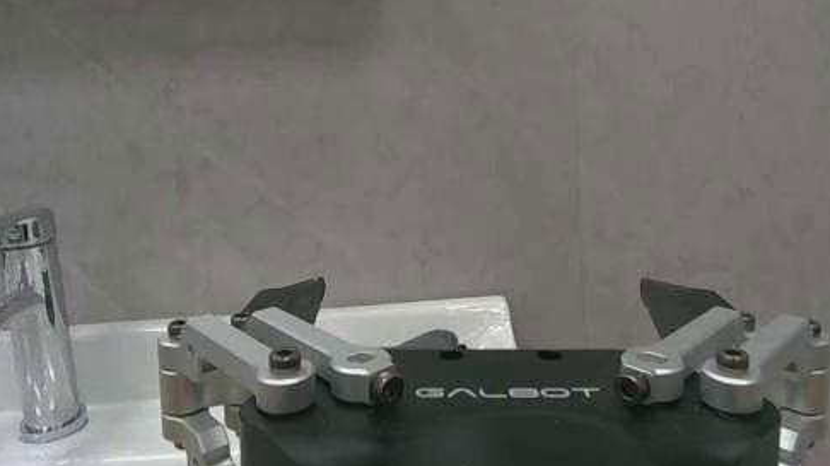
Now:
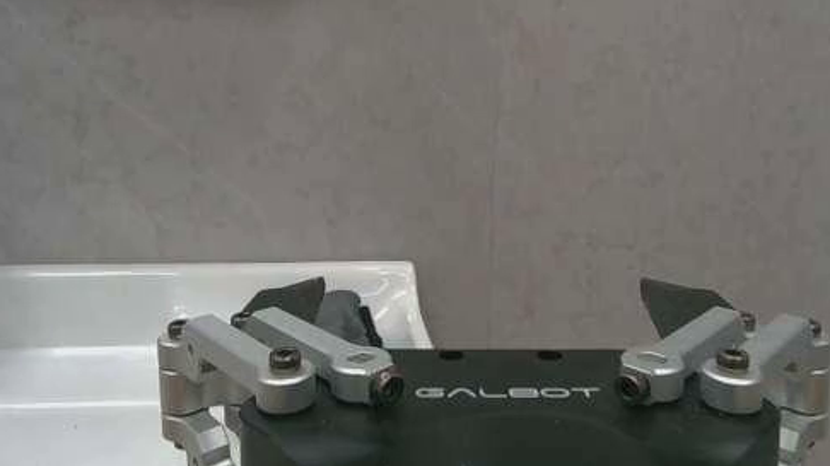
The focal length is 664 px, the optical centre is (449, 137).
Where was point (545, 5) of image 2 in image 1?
[618, 31]
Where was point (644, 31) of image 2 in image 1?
[723, 47]
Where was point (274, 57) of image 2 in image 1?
[356, 106]
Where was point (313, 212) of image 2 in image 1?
[404, 253]
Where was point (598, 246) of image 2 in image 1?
[691, 269]
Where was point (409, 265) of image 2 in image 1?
[501, 300]
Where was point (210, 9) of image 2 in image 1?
[293, 66]
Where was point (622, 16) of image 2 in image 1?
[698, 34]
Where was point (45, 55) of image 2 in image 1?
[147, 123]
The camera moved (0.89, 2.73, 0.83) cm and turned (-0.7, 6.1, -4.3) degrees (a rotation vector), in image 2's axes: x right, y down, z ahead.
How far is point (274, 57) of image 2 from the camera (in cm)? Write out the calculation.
Same point in image 1: (356, 106)
Lens distortion: small
With the camera's turn undone = (356, 106) rotated by (0.7, -6.1, 4.3) degrees = (285, 87)
Parallax in y = 87 - 57 = 30 px
Pixels from centre = 87 - 137 = -50 px
Depth = (focal length * move down - pixels from centre * move ahead) / parallax = (664 * 2.73 - (-50) * 0.83) / 30 = (1812.72 - (-41.5)) / 30 = 1854.22 / 30 = 61.8 cm
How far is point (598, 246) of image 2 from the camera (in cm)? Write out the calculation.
Same point in image 1: (691, 269)
Lens distortion: small
With the camera's turn undone = (691, 269) rotated by (0.7, -6.1, 4.3) degrees = (603, 271)
Parallax in y = 271 - 246 = 25 px
Pixels from centre = 271 - 137 = 134 px
Depth = (focal length * move down - pixels from centre * move ahead) / parallax = (664 * 2.73 - 134 * 0.83) / 25 = (1812.72 - 111.22) / 25 = 1701.5 / 25 = 68.1 cm
